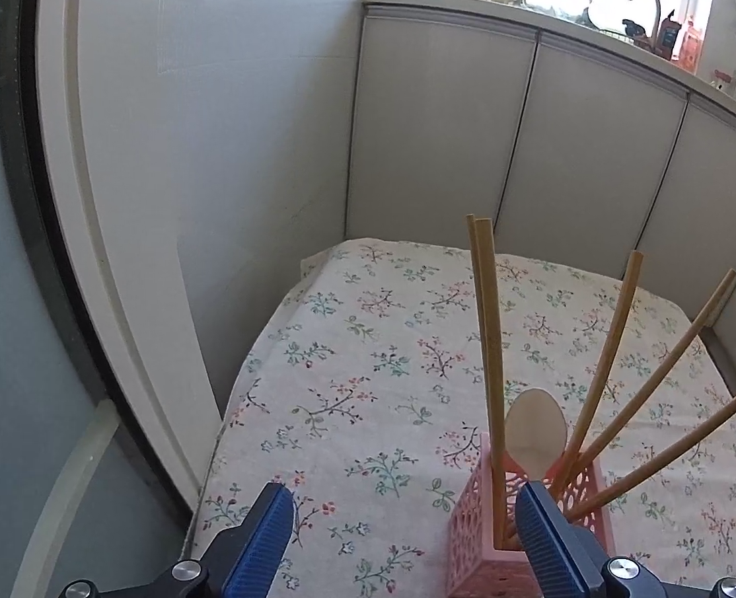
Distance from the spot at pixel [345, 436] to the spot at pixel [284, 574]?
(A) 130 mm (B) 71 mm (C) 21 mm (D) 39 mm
A
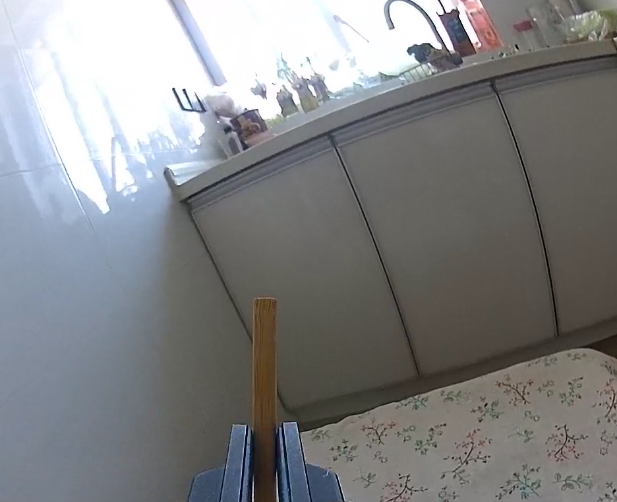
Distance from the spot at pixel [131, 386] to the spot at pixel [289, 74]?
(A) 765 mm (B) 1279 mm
B
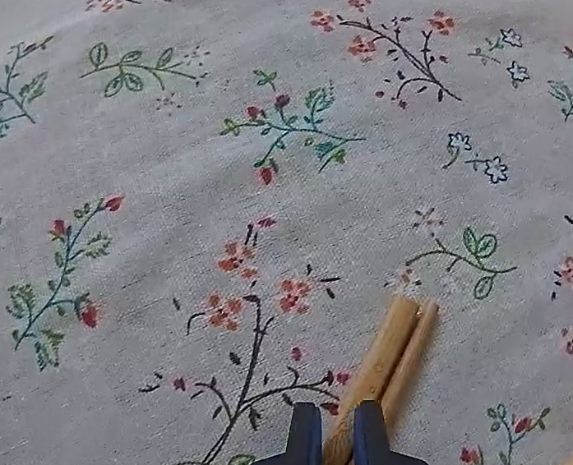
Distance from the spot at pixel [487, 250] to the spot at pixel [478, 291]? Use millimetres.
14 mm
